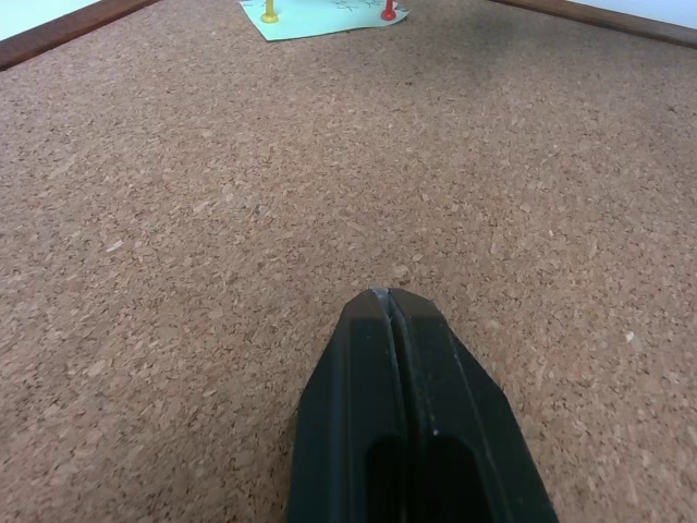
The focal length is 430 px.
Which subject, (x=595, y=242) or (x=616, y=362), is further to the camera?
(x=595, y=242)

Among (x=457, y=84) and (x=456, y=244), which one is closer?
(x=456, y=244)

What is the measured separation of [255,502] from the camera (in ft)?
0.257

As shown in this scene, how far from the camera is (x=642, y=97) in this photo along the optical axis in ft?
0.565

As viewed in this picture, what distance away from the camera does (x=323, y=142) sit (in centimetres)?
14.5

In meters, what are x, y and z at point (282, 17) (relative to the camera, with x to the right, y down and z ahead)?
(-0.032, -0.121, 0.204)

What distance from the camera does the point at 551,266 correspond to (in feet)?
0.379

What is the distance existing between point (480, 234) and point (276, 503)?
85 mm

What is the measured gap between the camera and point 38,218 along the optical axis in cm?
11.9

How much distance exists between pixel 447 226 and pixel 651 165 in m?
0.082

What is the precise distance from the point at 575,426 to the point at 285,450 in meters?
0.060

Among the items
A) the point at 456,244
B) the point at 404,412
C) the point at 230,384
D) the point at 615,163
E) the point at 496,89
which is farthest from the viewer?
the point at 496,89

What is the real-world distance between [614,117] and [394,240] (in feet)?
0.367

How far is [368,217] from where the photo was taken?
4.89 inches

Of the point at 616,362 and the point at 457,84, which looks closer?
the point at 616,362

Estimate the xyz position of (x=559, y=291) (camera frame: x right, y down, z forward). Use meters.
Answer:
(0.055, 0.006, 0.110)

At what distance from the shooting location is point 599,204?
0.431ft

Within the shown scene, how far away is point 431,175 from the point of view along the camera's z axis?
0.448 feet

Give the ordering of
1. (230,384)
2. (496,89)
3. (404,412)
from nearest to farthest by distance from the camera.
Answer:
(404,412)
(230,384)
(496,89)

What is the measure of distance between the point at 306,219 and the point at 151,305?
0.046 m

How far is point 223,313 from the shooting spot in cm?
10.3

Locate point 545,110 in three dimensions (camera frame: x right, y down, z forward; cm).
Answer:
(7.6, -6.1, 16.3)

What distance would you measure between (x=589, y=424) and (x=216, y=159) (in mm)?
125
